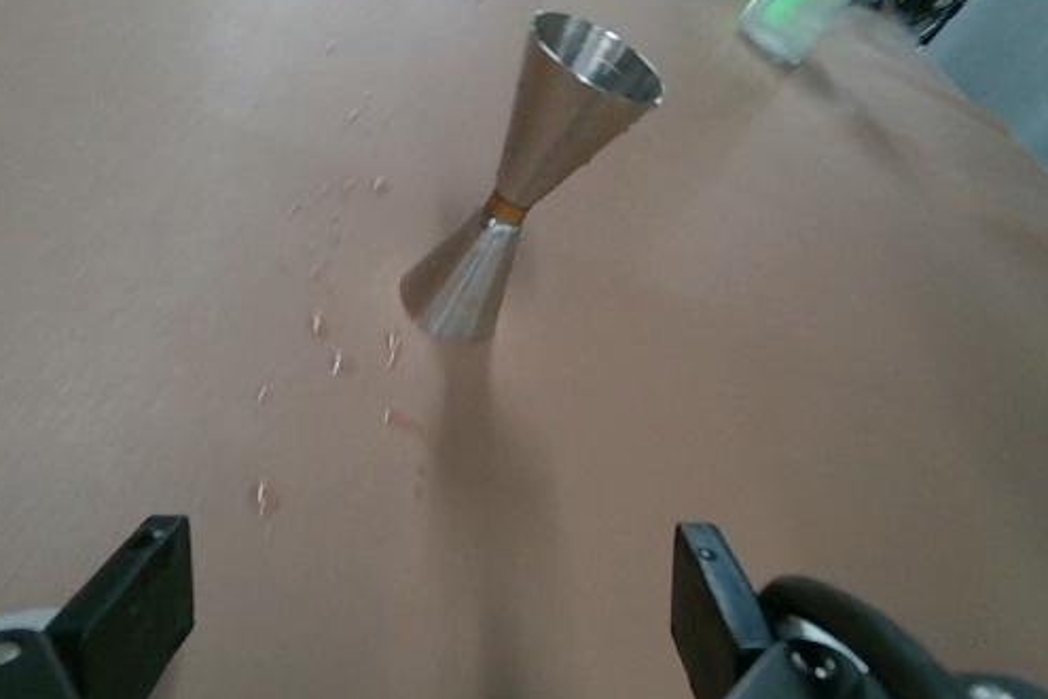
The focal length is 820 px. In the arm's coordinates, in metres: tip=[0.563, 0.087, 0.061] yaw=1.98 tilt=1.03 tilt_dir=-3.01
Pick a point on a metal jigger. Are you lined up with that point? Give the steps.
Metal jigger: pixel (585, 85)
Spot straight below the gripper: (335, 691)
Offset right in the image ≈ 0.022 m
Offset up in the image ≈ 0.129 m
Image right, in the arm's axes = (cos(yaw), sin(yaw)) = (cos(1.98), sin(1.98)) = (-0.398, 0.917)
Image up, in the arm's axes = (-sin(yaw), cos(yaw)) = (-0.917, -0.398)
Move = offset right × image right + offset up × image up = 0.022 × (-0.398, 0.917) + 0.129 × (-0.917, -0.398) = (-0.127, -0.031) m
New position = tip + move = (0.563, 0.087) + (-0.127, -0.031) = (0.436, 0.056) m
Distance to move = √((-0.127)² + (-0.031)²) = 0.131 m
Lined up (within 0.02 m)? 0.131 ≥ 0.02, so no
